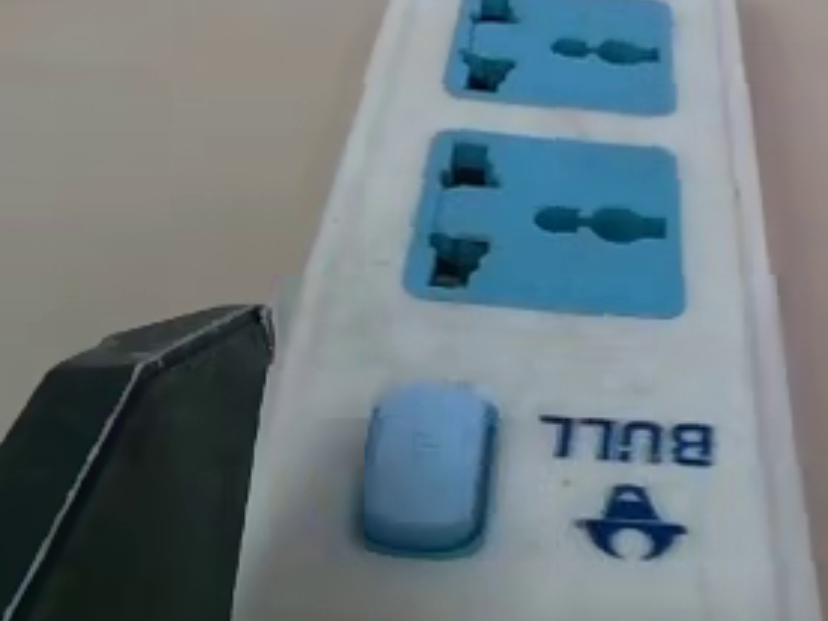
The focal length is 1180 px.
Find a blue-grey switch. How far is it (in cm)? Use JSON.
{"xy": [425, 476], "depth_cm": 11.2}
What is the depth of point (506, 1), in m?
0.185
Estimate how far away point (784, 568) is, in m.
0.117
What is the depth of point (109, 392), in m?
0.073
